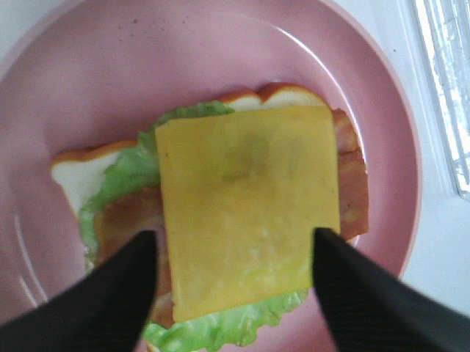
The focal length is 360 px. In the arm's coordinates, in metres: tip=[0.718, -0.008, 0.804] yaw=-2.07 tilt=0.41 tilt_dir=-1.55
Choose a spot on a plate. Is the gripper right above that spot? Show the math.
Plate: pixel (110, 64)
Where the gripper would land: (205, 224)
Error right in the picture: about -0.033 m
Error up in the picture: about 0.064 m
Picture right, in the arm's axes = (cos(yaw), sin(yaw)) = (cos(-2.07), sin(-2.07)) = (-0.479, -0.878)
Picture up, in the arm's axes = (-sin(yaw), cos(yaw)) = (0.878, -0.479)
Move = error right * picture right + error up * picture up = -0.033 * (-0.479, -0.878) + 0.064 * (0.878, -0.479) = (0.072, -0.002) m
Target = tip + move = (0.718, -0.008) + (0.072, -0.002) = (0.790, -0.010) m
Distance to move = sqrt(0.072^2 + (-0.002)^2) = 0.072 m
Lined up (within 0.02 m)? 0.072 >= 0.02, so no
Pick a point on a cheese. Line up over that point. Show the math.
Cheese: pixel (250, 176)
Where the gripper would land: (205, 224)
Error right in the picture: about 0.020 m
Error up in the picture: about 0.019 m
Picture right, in the arm's axes = (cos(yaw), sin(yaw)) = (cos(-2.07), sin(-2.07)) = (-0.479, -0.878)
Picture up, in the arm's axes = (-sin(yaw), cos(yaw)) = (0.878, -0.479)
Move = error right * picture right + error up * picture up = 0.020 * (-0.479, -0.878) + 0.019 * (0.878, -0.479) = (0.007, -0.027) m
Target = tip + move = (0.718, -0.008) + (0.007, -0.027) = (0.725, -0.035) m
Distance to move = sqrt(0.007^2 + (-0.027)^2) = 0.028 m
Lined up before moving (within 0.02 m)? 0.028 >= 0.02, so no
